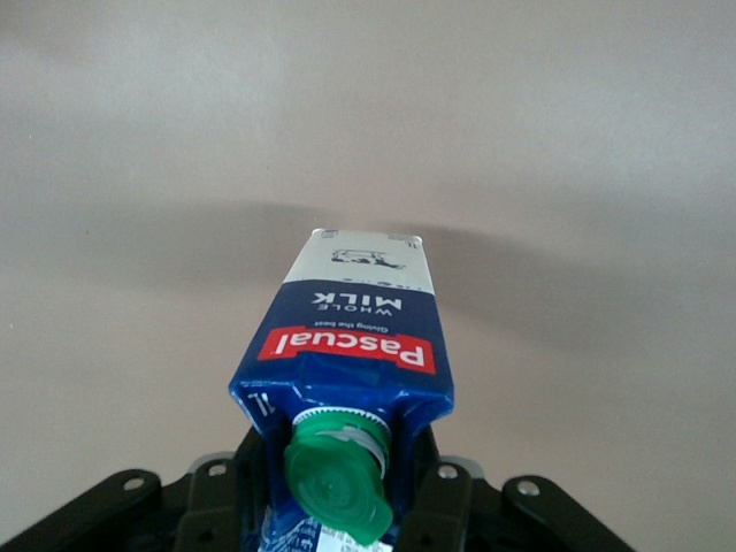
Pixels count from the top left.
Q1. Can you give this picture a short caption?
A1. Milk carton held in a gripper

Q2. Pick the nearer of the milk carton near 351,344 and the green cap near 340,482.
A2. the green cap

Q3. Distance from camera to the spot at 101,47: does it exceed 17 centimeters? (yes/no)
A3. yes

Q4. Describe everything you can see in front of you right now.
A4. A blue and white Pascual whole milk carton with a green screw cap is between the black jaws of my gripper. The carton appears upside down from my view, with its cap end nearest me. Behind it is a plain beige-grey surface with soft shadows and nothing else on it.

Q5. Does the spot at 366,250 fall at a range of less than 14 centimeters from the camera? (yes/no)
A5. no

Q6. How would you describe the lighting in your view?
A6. The lighting is soft and somewhat dim, with faint, blurry shadows on either side of the carton.

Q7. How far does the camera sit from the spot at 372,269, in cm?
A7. roughly 20.9 centimeters

